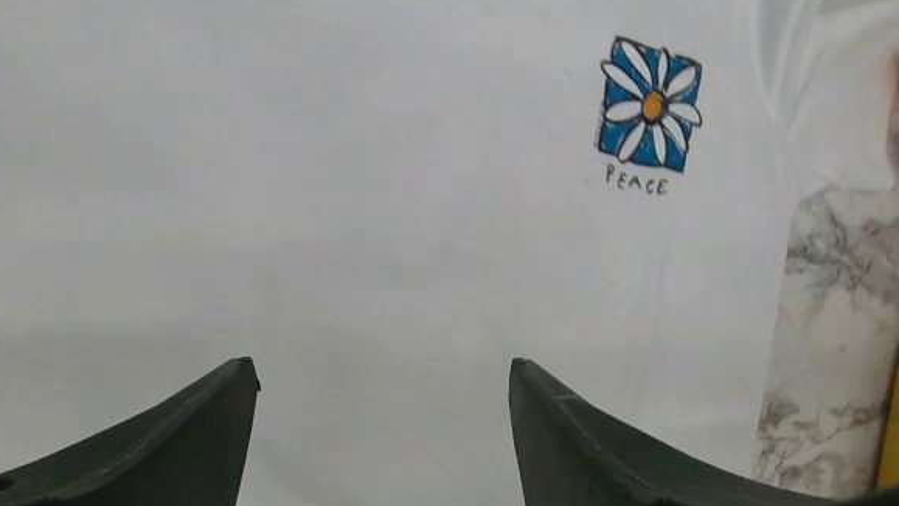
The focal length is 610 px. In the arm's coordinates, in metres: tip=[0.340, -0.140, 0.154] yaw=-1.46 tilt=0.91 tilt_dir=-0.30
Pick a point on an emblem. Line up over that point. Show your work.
Emblem: pixel (649, 104)
Where the gripper would land: (251, 320)
Gap right in the image ≈ 0.240 m
Gap up in the image ≈ 0.120 m
Image right, in the arm's axes = (cos(yaw), sin(yaw)) = (cos(-1.46), sin(-1.46)) = (0.111, -0.994)
Image up, in the arm's axes = (-sin(yaw), cos(yaw)) = (0.994, 0.111)
Move = gap right × image right + gap up × image up = 0.240 × (0.111, -0.994) + 0.120 × (0.994, 0.111) = (0.146, -0.225) m
New position = tip + move = (0.340, -0.140) + (0.146, -0.225) = (0.486, -0.365) m
Distance to move = √(0.146² + (-0.225)²) = 0.268 m
Already lined up (within 0.02 m)? 0.268 ≥ 0.02, so no
